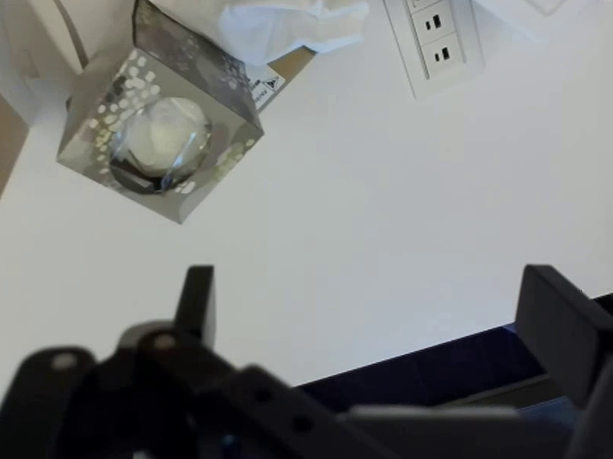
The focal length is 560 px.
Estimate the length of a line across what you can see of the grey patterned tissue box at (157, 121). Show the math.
Real size: about 14.6 cm
Edges: (110, 187), (213, 44)
Size in the image = sqrt((213 - 110)^2 + (187 - 44)^2) = 176 px
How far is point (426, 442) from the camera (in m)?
0.089
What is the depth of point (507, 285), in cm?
84.0
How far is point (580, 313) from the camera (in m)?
0.130
